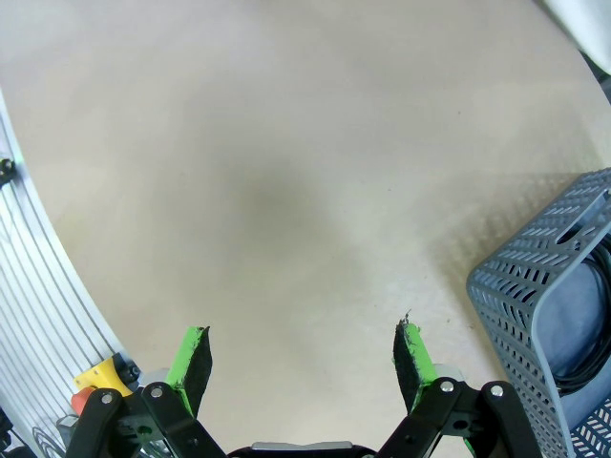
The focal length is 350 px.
* **estimated depth of the spot at pixel x=533, y=133:** 0.28 metres
* **straight-line distance the spot at pixel x=533, y=133 to the spot at pixel x=582, y=158:** 0.07 metres
* **Euclidean the spot at pixel x=581, y=105–the spot at pixel x=102, y=268:** 0.53 metres
* **the spot at pixel x=582, y=158 depth (from camera):** 0.27 metres
* **distance from the spot at pixel x=538, y=321 to the spot at pixel x=176, y=125:** 0.40 metres
